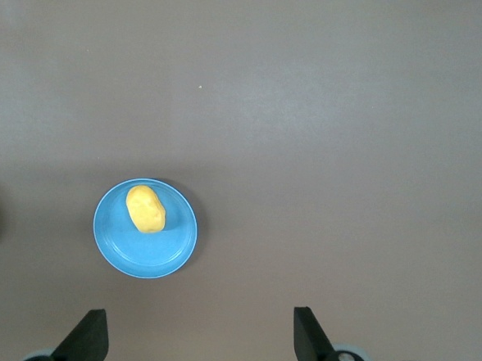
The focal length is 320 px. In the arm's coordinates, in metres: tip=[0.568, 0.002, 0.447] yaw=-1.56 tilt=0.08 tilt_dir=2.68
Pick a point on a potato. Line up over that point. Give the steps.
Potato: at (146, 208)
Spot straight below the gripper: (222, 185)
Offset right in the image: about -0.133 m
Offset up in the image: about -0.032 m
Image right, in the arm's axes = (cos(yaw), sin(yaw)) = (cos(-1.56), sin(-1.56)) = (0.011, -1.000)
Image up, in the arm's axes = (-sin(yaw), cos(yaw)) = (1.000, 0.011)
Move = offset right * image right + offset up * image up = -0.133 * (0.011, -1.000) + (-0.032) * (1.000, 0.011) = (-0.033, 0.133) m
New position = tip + move = (0.568, 0.002) + (-0.033, 0.133) = (0.535, 0.135) m
Distance to move = sqrt((-0.033)^2 + 0.133^2) = 0.137 m
Lined up to begin with (within 0.02 m)? 0.137 >= 0.02, so no
